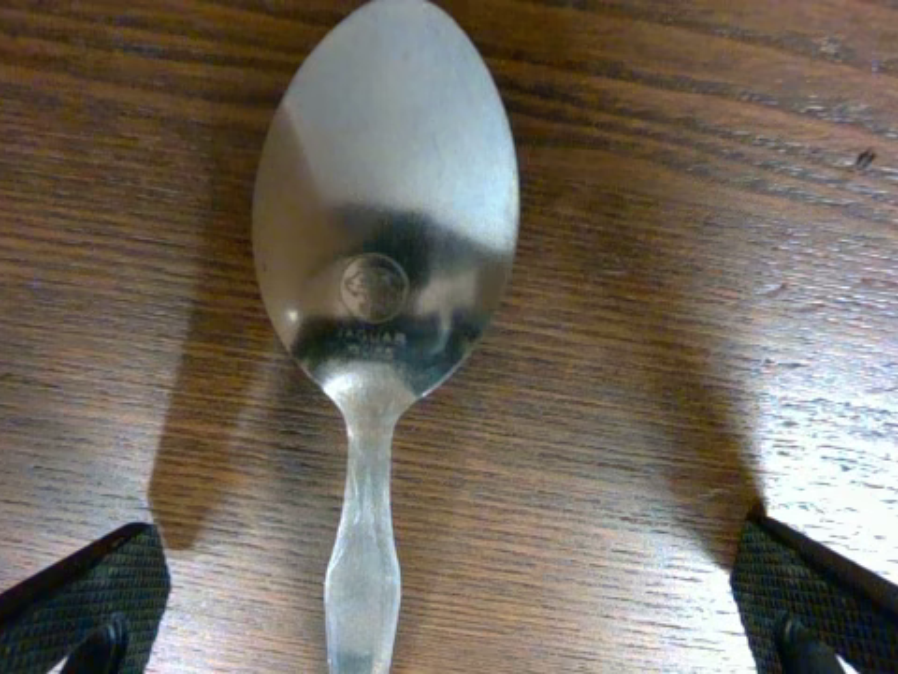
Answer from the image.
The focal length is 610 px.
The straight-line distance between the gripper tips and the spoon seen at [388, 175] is 6 cm.
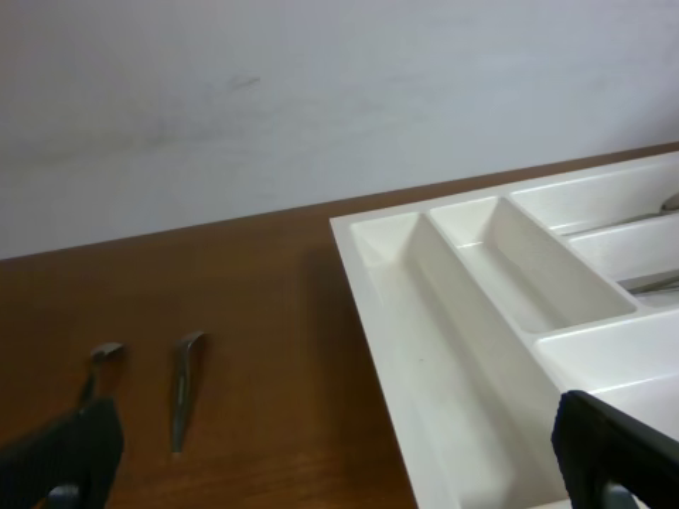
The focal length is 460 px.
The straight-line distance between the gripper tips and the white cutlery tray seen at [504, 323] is 23 cm.
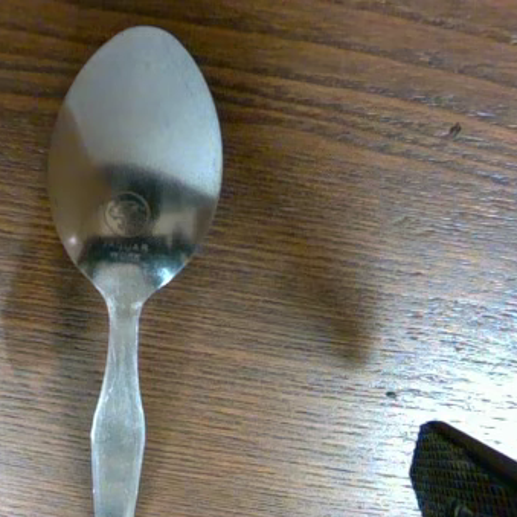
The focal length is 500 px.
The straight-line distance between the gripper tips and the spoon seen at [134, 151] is 6 cm.
